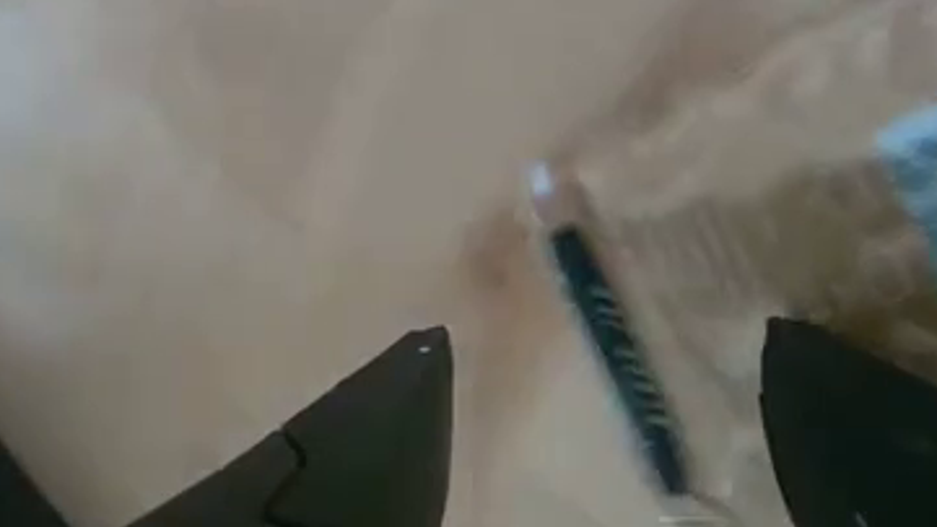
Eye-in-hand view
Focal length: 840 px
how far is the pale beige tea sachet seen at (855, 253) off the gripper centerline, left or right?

3.4 centimeters right or so.

